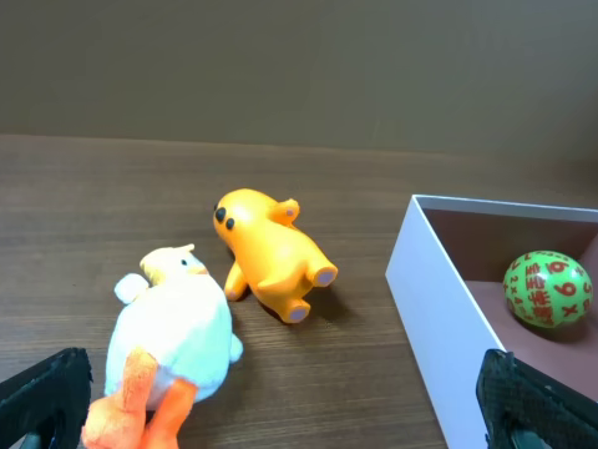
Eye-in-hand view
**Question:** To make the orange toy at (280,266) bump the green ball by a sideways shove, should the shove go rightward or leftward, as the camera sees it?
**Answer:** rightward

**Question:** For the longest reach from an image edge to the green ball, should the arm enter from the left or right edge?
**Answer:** left

